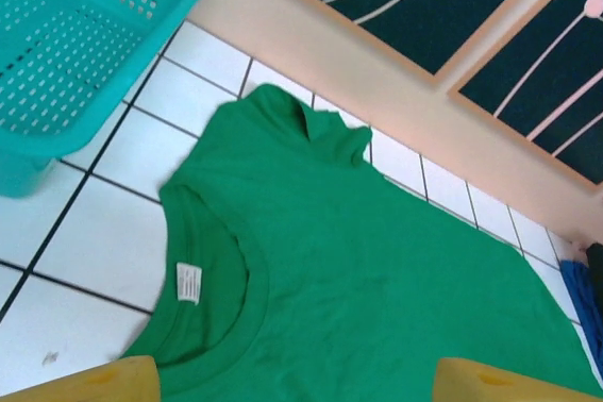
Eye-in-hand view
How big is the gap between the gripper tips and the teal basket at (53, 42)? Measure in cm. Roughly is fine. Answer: About 44 centimetres straight-line.
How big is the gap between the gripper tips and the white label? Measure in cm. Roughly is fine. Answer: About 26 centimetres straight-line.
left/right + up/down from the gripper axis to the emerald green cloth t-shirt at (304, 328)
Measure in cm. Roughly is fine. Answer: Move the gripper 1 centimetre right and 17 centimetres down.
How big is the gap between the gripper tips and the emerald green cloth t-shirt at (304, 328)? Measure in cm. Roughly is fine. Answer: About 28 centimetres straight-line.
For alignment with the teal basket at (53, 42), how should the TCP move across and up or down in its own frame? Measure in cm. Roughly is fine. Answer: To line the gripper up with the teal basket at (53, 42) in its own frame, it should move 23 centimetres left and 5 centimetres up.
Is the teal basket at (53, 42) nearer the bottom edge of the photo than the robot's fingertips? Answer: No.
